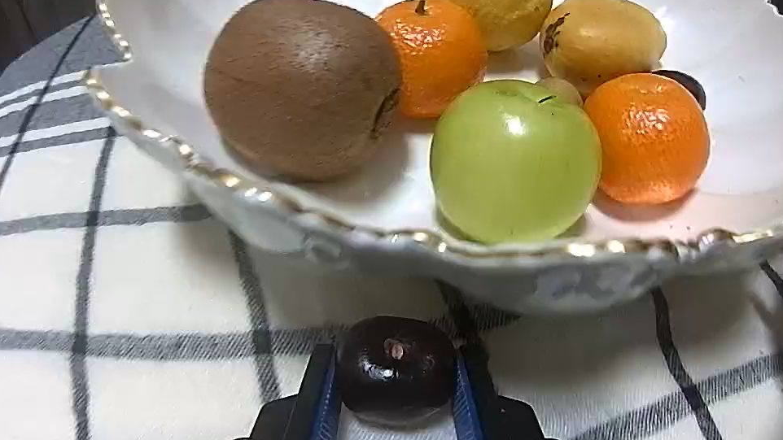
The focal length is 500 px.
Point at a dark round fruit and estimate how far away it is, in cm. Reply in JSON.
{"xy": [396, 372], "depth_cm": 10.7}
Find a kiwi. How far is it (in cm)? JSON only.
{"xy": [299, 85], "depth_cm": 12.7}
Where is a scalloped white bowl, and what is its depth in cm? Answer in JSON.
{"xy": [767, 45], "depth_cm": 16.4}
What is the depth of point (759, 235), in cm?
8.2
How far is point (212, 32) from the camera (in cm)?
18.8
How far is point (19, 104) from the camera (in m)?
0.22
